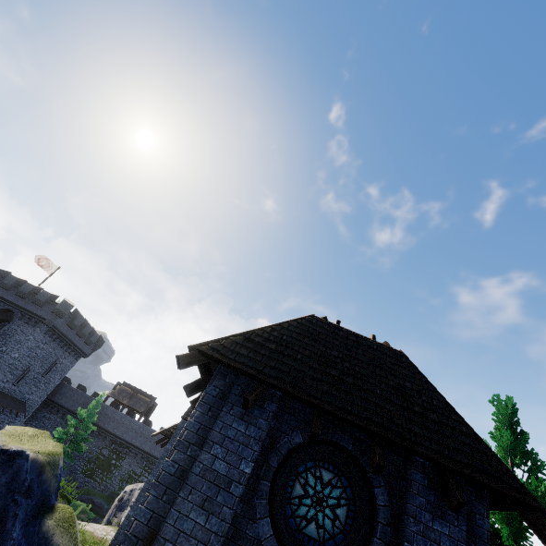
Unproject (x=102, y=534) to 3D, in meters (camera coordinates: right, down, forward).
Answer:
(-8.84, 13.71, 15.15)

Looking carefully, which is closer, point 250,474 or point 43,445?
point 250,474

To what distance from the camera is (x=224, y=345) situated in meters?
6.69

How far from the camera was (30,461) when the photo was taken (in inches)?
202

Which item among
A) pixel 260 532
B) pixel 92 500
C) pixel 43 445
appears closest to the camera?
pixel 260 532

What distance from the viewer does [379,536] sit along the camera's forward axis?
199 inches

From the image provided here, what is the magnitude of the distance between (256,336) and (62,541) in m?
4.95

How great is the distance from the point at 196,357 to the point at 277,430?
2.26 m

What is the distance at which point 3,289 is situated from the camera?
3624 centimetres

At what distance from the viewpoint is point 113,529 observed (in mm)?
16940

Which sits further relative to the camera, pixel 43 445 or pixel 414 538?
pixel 43 445

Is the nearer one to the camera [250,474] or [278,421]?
[250,474]

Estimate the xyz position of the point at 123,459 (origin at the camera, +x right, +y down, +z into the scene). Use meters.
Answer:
(-19.66, 24.98, 38.66)

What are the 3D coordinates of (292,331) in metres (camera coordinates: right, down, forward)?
(0.55, 1.71, 8.20)

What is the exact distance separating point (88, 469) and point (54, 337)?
17.7m

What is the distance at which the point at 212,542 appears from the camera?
15.3 feet

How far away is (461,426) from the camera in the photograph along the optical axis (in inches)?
255

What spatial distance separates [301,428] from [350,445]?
3.40ft

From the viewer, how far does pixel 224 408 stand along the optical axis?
5.89 meters

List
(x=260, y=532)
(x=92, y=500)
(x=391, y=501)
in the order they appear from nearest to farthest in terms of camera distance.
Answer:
(x=260, y=532) < (x=391, y=501) < (x=92, y=500)

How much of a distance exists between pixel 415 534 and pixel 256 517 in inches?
108

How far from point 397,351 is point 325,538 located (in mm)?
5196

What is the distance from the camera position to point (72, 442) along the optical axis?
32.8 m
